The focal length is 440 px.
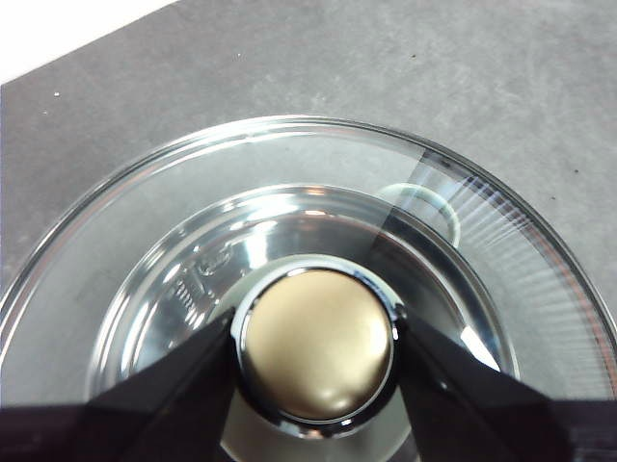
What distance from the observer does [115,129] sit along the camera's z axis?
49.3 centimetres

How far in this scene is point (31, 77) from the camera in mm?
526

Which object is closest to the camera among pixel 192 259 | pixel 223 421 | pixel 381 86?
pixel 223 421

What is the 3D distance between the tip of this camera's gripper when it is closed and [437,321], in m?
0.078

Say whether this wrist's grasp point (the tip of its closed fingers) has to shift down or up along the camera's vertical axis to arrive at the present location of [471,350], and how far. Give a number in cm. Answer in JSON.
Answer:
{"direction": "down", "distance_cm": 2.2}

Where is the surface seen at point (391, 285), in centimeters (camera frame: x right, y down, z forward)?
(3.5, 2.5, 20.0)

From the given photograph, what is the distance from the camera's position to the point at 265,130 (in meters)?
0.213

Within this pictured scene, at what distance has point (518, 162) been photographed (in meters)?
0.501

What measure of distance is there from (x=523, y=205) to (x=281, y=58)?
17.44 inches

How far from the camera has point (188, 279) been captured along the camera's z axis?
0.191 m

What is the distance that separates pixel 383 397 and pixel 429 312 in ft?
0.308

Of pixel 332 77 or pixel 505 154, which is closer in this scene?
pixel 505 154

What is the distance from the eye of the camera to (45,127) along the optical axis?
1.609 ft

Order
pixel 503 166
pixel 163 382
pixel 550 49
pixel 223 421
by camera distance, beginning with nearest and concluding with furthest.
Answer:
pixel 163 382 → pixel 223 421 → pixel 503 166 → pixel 550 49

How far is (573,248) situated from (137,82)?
20.62 inches

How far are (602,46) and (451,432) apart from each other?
698mm

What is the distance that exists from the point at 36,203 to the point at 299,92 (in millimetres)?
311

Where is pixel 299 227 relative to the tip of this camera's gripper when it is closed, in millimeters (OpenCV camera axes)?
(-8, -29, 71)

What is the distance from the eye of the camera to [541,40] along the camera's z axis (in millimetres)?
601

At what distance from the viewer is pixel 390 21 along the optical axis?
0.609 metres

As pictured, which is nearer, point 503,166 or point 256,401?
point 256,401

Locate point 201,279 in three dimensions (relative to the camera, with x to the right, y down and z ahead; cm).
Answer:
(-5.0, 2.1, 19.3)

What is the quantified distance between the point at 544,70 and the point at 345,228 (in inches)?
20.10

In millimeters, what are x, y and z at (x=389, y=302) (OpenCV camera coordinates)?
(20, 19, 116)

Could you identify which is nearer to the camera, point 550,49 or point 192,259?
point 192,259

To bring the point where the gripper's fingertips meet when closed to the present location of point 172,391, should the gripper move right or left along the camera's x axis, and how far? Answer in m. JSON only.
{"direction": "left", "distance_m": 0.027}

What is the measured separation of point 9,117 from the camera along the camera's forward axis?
0.495 metres
